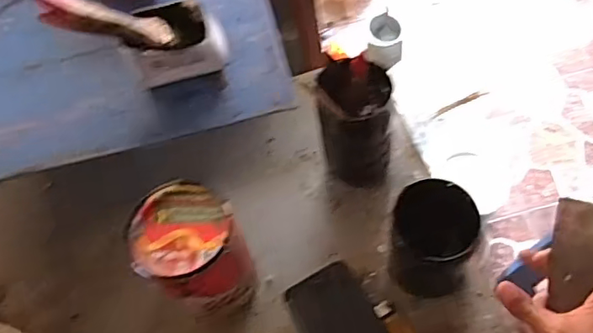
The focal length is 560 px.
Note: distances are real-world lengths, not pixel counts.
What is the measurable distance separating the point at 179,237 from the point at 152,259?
31mm

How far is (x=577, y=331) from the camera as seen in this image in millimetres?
434

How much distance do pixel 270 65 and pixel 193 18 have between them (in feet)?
0.296

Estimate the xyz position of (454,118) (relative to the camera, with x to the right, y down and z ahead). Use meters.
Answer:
(0.465, -0.138, 1.582)

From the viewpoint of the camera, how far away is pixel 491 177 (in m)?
1.388

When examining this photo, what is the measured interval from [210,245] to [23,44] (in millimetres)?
352

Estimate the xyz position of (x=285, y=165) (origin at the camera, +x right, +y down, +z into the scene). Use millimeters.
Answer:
(-9, 0, 720)

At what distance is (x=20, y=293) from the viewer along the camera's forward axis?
67.7cm

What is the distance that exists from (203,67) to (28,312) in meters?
0.335

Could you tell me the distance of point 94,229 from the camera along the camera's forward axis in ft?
2.404

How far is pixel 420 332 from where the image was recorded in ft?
1.963

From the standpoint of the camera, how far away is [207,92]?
618mm

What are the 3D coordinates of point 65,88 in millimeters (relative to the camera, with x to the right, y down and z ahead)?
(-254, -86, 675)

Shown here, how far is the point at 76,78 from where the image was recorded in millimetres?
680

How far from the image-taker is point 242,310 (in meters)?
0.621

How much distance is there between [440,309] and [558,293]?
15.1cm

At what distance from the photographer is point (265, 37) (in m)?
0.635
